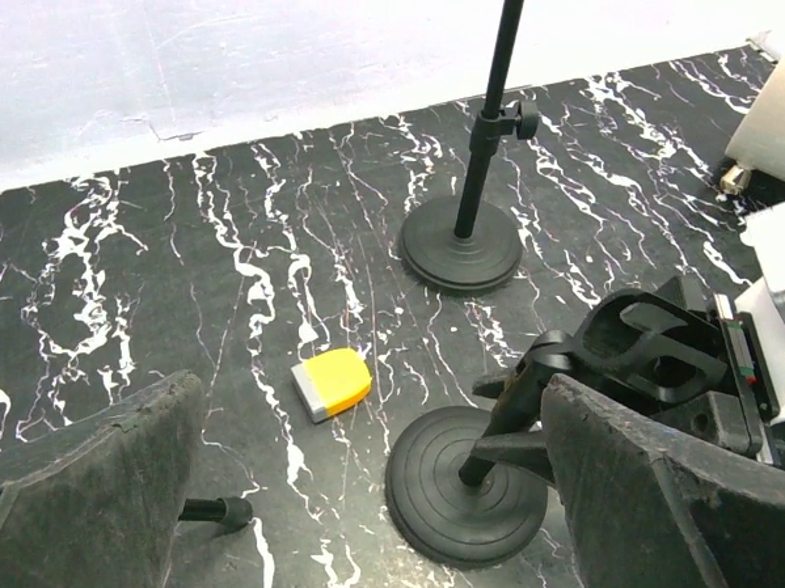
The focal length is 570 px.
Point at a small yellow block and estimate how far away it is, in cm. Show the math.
Position in the image: (330, 376)
Edges: (302, 396), (366, 366)
Size in pixels = √((366 - 302)² + (396 - 366)²) = 71 px
Physical size ≈ 5.3 cm
Distance from the camera = focal length × physical size / size in pixels = 570 × 5.3 / 71 = 42.5 cm
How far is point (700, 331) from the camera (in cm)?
23.8
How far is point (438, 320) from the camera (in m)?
0.481
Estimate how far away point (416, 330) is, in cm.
47.3
